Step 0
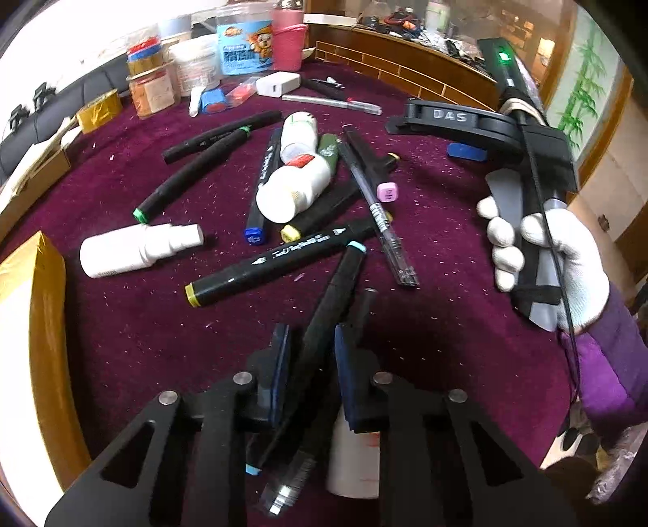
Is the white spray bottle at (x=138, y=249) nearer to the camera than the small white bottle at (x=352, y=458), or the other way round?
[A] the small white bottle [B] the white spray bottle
[A]
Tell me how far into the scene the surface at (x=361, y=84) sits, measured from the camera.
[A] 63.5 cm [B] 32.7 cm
[B]
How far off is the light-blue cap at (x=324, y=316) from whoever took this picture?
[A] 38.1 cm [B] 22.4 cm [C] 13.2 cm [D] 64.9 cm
[C]
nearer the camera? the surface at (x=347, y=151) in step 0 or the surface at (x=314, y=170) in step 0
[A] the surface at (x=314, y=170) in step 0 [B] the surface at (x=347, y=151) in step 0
[A]
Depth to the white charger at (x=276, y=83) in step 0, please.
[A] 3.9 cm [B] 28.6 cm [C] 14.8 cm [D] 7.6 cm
[B]
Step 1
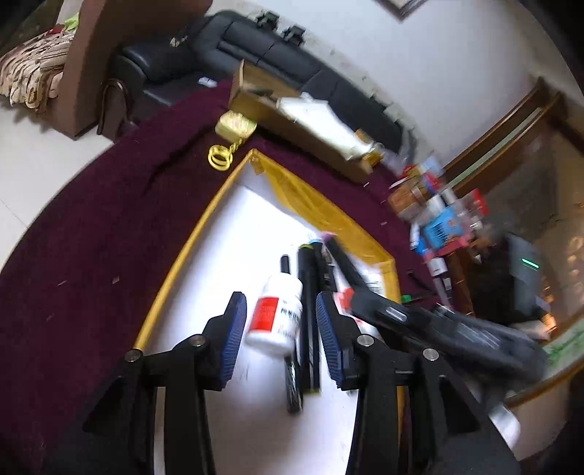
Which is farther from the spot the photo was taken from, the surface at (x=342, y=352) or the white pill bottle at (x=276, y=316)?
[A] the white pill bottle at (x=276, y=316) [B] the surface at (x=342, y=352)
[A]
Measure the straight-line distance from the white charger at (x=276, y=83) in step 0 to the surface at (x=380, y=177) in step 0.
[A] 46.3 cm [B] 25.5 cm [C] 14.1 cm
[B]
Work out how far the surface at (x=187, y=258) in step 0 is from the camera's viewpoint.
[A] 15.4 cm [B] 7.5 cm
[A]
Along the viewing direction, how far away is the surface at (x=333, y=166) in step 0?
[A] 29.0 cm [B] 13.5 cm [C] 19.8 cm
[C]
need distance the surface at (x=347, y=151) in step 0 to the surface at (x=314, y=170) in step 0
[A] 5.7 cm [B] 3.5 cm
[A]
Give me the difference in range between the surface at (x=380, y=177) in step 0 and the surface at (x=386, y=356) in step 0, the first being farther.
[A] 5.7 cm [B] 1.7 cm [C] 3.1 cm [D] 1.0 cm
[C]
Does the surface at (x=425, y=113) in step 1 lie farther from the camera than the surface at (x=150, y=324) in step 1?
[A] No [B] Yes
[B]
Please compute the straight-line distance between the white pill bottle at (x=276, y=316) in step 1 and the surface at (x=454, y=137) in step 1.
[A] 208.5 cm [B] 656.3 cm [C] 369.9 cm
[A]
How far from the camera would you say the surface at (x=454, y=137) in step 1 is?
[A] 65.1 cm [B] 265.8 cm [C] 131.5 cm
[C]
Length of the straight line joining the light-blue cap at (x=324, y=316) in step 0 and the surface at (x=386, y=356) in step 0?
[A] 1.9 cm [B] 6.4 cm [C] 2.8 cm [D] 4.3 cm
[D]
